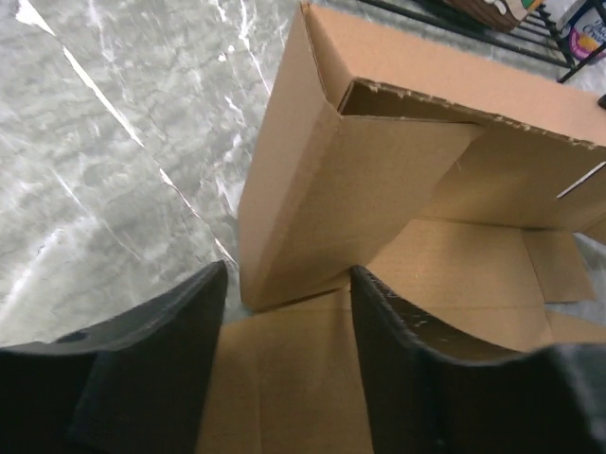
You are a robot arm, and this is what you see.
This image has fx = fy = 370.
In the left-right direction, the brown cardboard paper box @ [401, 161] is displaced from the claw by 3.2 cm right.
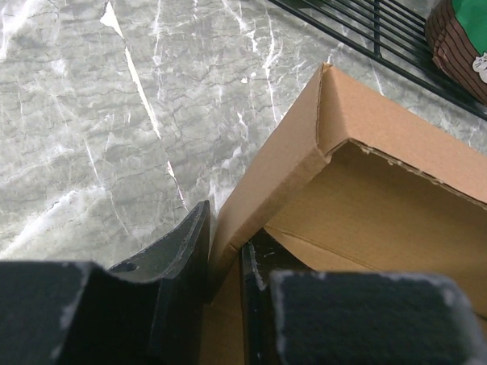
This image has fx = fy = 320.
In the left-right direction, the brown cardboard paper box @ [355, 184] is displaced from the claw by 5.8 cm right.
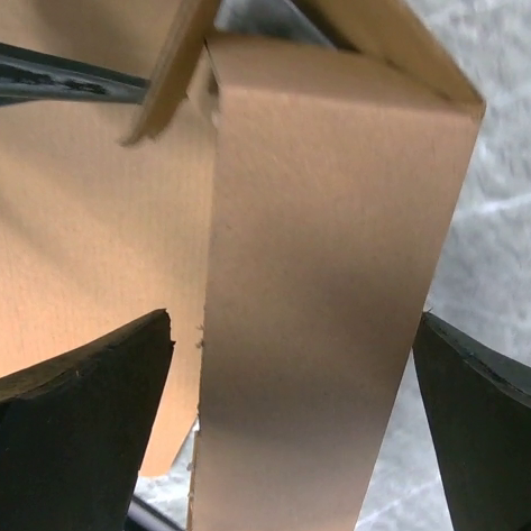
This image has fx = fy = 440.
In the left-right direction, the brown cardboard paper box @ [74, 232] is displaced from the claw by 9.7 cm left.
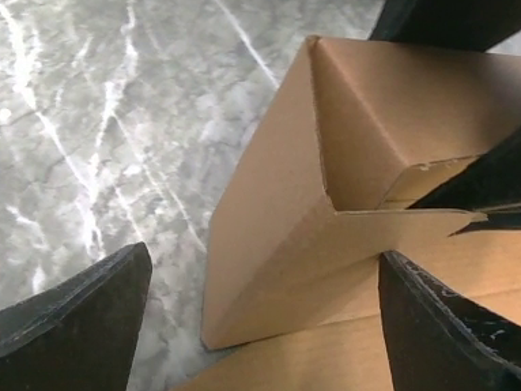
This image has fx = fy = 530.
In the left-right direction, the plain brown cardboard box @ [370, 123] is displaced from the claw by 2.6 cm right.
